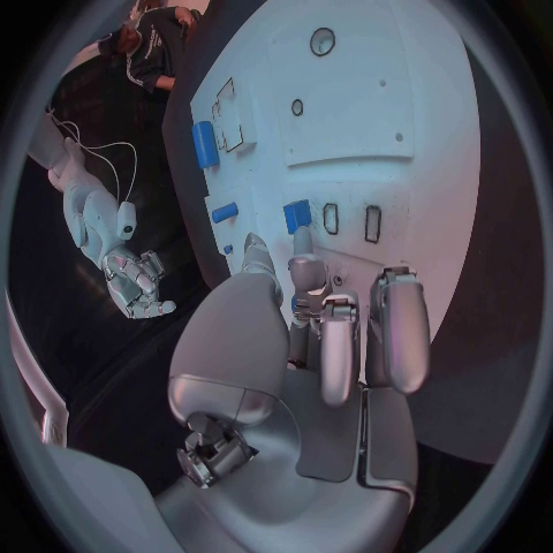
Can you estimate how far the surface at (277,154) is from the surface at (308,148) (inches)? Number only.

1.7

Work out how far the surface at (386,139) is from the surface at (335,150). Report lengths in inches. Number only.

1.6

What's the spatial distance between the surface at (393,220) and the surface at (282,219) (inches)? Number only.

4.6

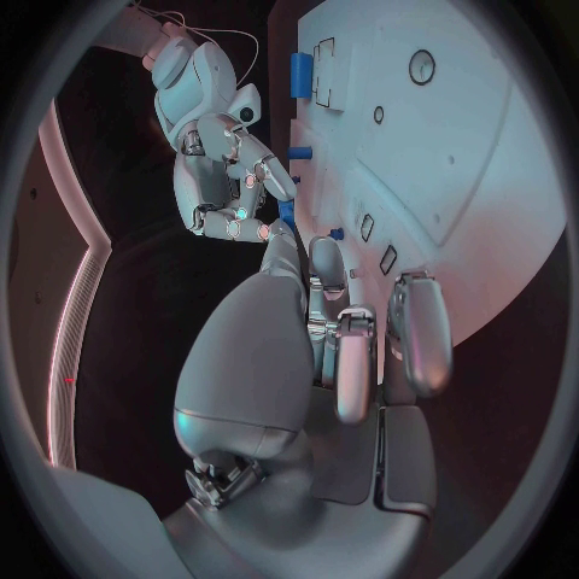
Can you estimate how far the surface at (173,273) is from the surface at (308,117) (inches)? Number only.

34.2

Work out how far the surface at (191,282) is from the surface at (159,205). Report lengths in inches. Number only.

24.2

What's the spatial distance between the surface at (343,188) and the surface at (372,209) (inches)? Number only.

2.3

